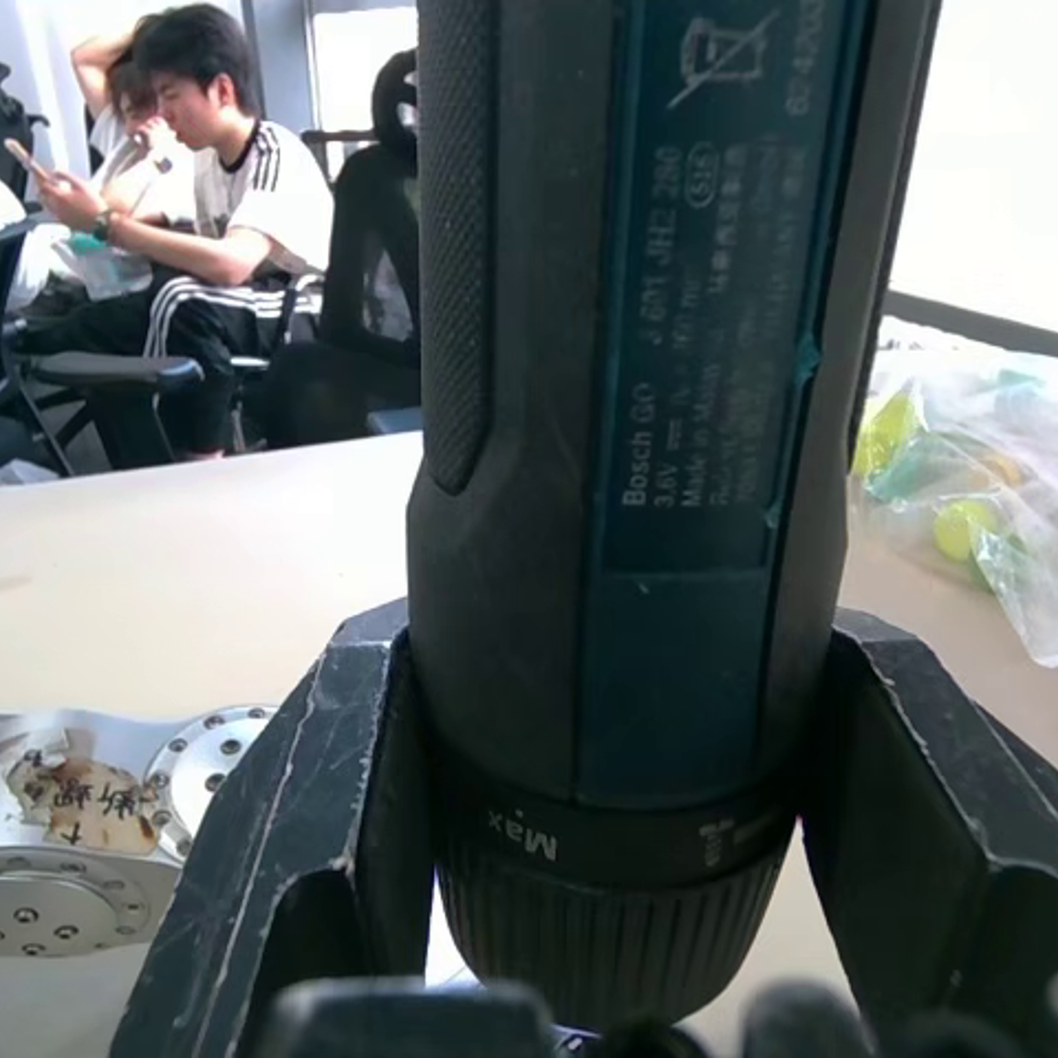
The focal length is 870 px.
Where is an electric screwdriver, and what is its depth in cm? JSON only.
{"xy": [664, 181], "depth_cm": 5.4}
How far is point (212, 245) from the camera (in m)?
1.612
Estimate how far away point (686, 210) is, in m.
0.054
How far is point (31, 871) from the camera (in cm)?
21.6
